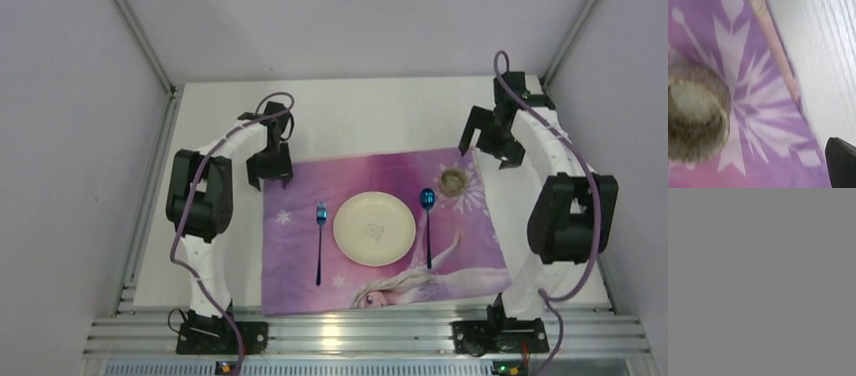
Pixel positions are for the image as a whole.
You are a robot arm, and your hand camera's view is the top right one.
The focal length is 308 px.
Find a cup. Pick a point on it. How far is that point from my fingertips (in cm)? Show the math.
Where the fingertips would meet: pixel (733, 142), depth ≈ 14.9 cm
Cup: pixel (680, 113), depth ≈ 25.7 cm
Ahead = object depth - fingertip depth = 25.7 - 14.9 = 10.8 cm
Right of the fingertips ≈ -4.7 cm
Down from the fingertips ≈ -1.0 cm
Total distance = sqrt(ahead^2 + right^2 + down^2) = sqrt(10.8^2 + (-4.7)^2 + (-1.0)^2) = 11.8 cm
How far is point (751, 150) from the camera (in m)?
0.271
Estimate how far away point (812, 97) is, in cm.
24.4
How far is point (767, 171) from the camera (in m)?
0.280
